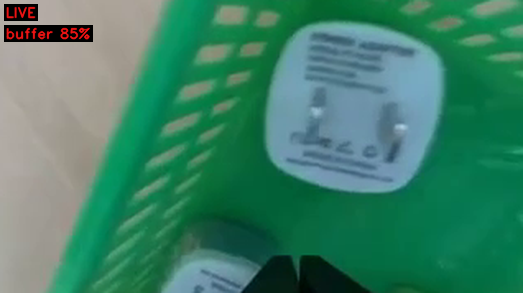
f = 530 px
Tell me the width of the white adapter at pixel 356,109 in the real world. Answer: 30 millimeters
